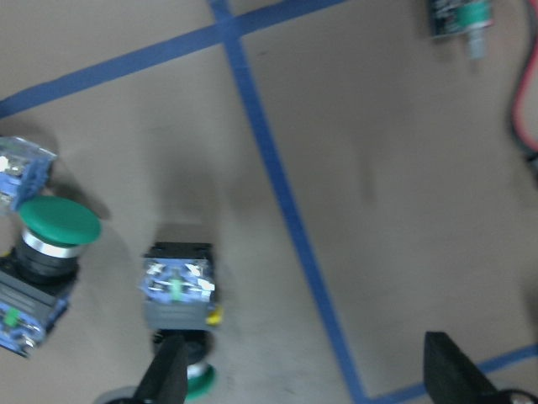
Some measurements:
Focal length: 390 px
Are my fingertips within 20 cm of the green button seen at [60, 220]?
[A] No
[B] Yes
[B] Yes
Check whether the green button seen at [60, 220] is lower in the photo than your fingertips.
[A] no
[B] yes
[A] no
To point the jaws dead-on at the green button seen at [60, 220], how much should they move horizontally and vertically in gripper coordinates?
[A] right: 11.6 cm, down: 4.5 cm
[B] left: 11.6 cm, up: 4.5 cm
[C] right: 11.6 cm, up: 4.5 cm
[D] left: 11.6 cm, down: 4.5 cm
[B] left: 11.6 cm, up: 4.5 cm
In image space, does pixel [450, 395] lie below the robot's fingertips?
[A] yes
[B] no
[A] yes
